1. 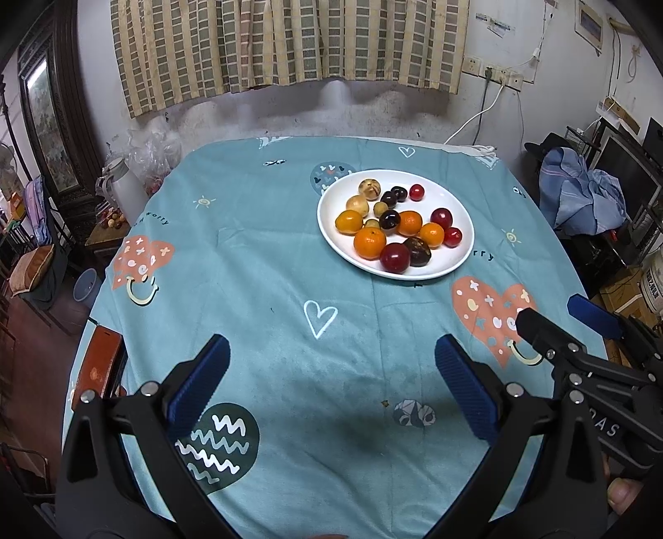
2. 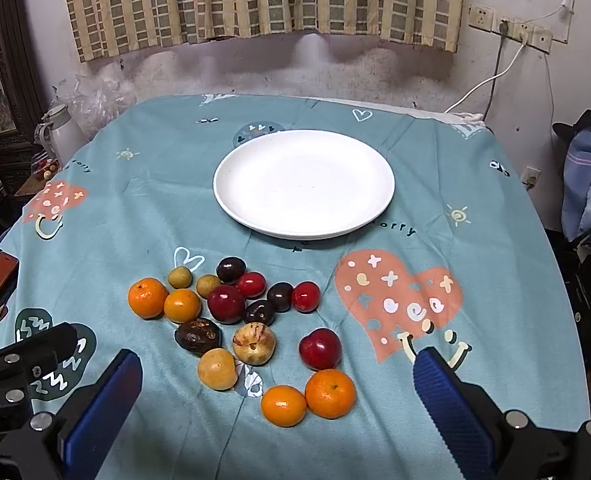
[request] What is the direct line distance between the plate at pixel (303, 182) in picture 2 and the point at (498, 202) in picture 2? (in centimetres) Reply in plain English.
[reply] They're about 30.9 centimeters apart.
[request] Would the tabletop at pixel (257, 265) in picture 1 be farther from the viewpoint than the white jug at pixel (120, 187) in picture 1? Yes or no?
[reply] no
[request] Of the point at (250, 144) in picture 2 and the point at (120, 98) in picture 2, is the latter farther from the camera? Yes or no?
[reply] yes
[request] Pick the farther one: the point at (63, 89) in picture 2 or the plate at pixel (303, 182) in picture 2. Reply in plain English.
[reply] The point at (63, 89) in picture 2 is further.
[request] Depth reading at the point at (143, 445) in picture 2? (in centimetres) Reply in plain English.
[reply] About 23.0 centimeters from the camera.
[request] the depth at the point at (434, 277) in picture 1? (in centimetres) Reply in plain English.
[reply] The depth is 34.5 centimeters.
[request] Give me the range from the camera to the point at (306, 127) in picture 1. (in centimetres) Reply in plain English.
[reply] The camera is 102.0 centimeters from the point at (306, 127) in picture 1.
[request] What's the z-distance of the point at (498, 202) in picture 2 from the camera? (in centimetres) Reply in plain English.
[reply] That's 43.7 centimeters.
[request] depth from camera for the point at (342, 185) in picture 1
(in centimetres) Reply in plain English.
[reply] It's roughly 44.0 centimeters from the lens.
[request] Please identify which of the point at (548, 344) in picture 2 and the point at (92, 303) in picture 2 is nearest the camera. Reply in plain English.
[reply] It's the point at (548, 344) in picture 2.
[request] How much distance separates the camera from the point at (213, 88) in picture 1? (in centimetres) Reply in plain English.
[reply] The camera is 72.6 centimeters from the point at (213, 88) in picture 1.
